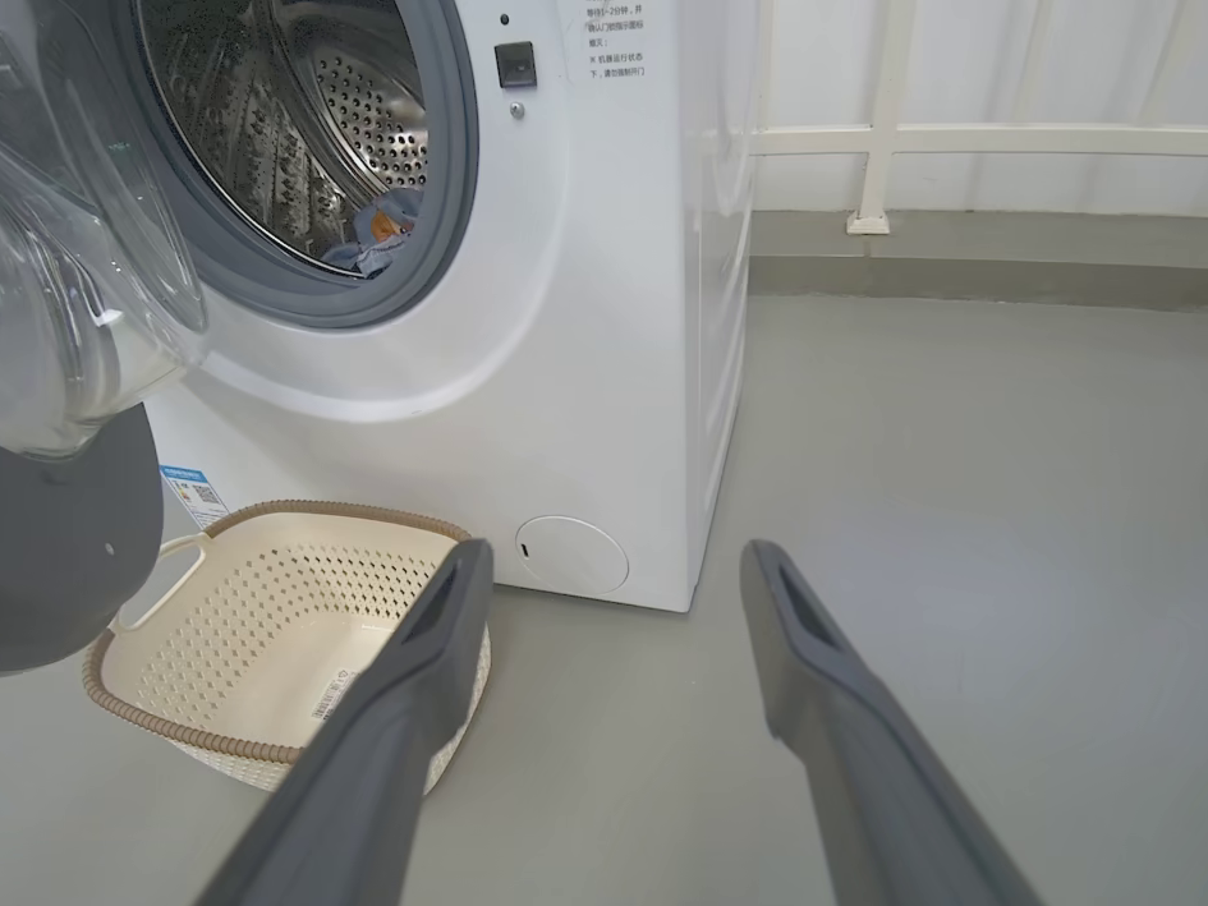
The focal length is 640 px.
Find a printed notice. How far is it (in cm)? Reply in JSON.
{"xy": [615, 37], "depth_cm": 30.0}
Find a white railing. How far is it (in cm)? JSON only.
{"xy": [882, 139], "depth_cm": 100.7}
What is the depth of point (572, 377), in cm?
43.1
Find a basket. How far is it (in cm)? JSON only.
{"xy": [234, 663], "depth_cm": 57.3}
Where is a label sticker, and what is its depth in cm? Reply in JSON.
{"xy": [189, 484], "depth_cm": 65.7}
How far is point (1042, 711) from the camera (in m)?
0.481
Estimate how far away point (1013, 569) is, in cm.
59.2
